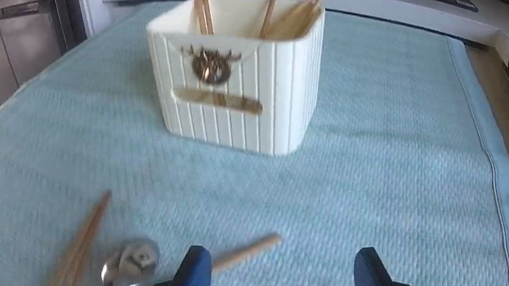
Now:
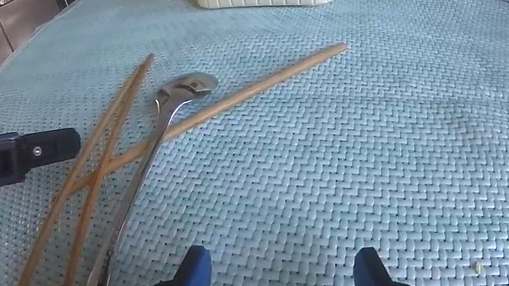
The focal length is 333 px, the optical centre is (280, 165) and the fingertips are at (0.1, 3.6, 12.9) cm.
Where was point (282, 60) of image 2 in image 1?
[220, 243]
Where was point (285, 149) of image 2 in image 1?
out of view
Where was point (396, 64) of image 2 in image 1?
[328, 264]
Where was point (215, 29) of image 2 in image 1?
[171, 175]
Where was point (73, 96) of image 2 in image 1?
[41, 215]
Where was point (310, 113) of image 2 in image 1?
out of view
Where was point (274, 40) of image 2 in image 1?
[219, 213]
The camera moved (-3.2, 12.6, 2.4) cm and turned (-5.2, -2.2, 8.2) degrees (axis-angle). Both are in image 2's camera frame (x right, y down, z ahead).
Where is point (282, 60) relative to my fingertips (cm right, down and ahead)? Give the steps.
In image 1: (220, 243)
Lens distortion: small
Without the rotation = (220, 243) rotated by (5.2, 2.2, -8.2) degrees = (243, 218)
Shift in y = 218 - 60 = 158 px
Pixels from centre = 218 - 165 = 53 px
Depth = (focal length × move down - pixels from centre × move ahead) / shift = (333 × 12.6 - 53 × 2.4) / 158 = (4195.8 - 127.2) / 158 = 4068.6 / 158 = 25.8 cm
Right of the camera ≈ 0.1 cm
Down from the camera ≈ -8.4 cm
From the fingertips = (right, down, depth) - fingertips = (0.1, -8.4, 25.8) - (0.1, 3.6, 12.9) = (0.0, -12.0, 12.9) cm
Between the fingers? no
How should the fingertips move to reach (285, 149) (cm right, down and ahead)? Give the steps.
In image 1: out of view, so can't triangulate
Depth ≈ 18.9 cm
Right of the camera = (x - centre x) × depth / focal length = (285 - 280) × 18.9 / 333 = 0.3 cm
Down from the camera = (y - centre y) × depth / focal length = (149 - 165) × 18.9 / 333 = -0.9 cm
From the fingertips = (right, down, depth) - fingertips = (0.3, -0.9, 18.9) - (0.1, 3.6, 12.9) = (0.2, -4.5, 6.0) cm
Between the fingers? no
